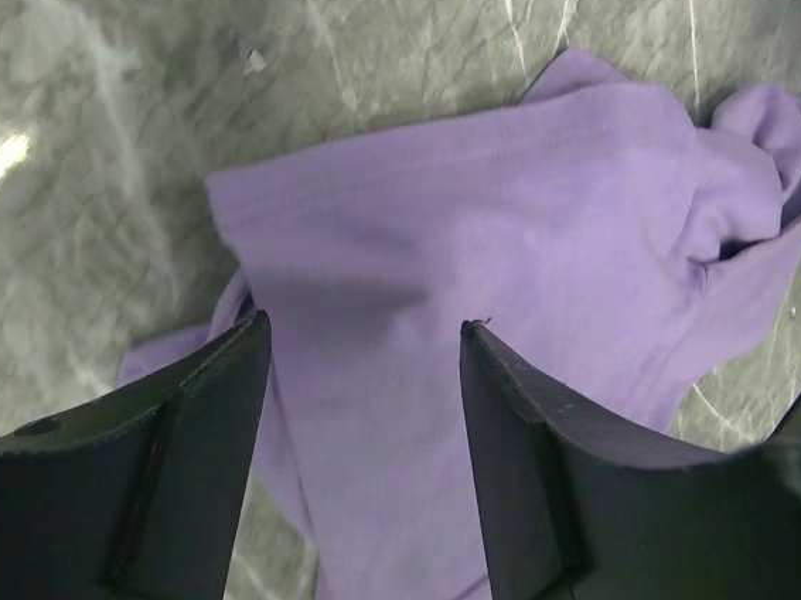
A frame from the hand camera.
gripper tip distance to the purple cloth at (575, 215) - 3.7 in
